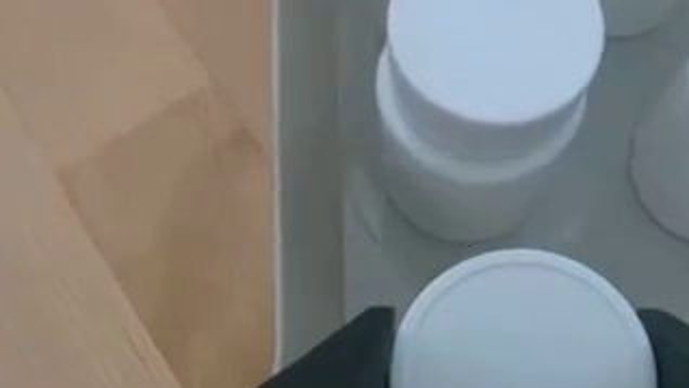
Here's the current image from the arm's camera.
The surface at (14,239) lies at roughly 19.3 centimeters from the camera.
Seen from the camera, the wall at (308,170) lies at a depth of 14.9 centimeters.
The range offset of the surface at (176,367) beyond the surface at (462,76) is 6.0 centimeters.
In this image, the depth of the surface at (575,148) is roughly 18.1 centimeters.
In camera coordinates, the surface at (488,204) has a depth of 14.9 centimeters.
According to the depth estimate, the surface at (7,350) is 18.4 centimeters from the camera.
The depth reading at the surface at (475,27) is 11.9 centimeters.
